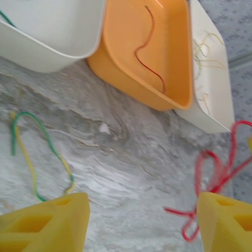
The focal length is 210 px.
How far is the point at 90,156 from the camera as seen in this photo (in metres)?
0.316

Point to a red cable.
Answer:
[216, 173]

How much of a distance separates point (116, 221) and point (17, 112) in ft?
0.708

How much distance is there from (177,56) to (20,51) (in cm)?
36.4

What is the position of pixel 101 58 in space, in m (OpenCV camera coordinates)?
(-0.036, -0.098, 0.304)

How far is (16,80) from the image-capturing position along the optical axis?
0.858ft

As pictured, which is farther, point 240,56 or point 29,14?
point 240,56

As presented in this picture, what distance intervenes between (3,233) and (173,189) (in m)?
0.427

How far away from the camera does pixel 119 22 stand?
41.8 centimetres

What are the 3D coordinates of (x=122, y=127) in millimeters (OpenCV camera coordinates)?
(-6, 3, 375)

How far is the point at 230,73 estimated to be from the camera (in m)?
0.869

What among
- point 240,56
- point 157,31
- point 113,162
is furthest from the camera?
point 240,56

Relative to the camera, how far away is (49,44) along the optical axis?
11.64 inches

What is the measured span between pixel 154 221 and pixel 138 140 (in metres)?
0.156

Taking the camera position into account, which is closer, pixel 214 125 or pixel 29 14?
pixel 29 14

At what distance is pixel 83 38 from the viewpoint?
0.291m

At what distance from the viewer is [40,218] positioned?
0.073 m

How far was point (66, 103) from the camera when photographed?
11.99 inches
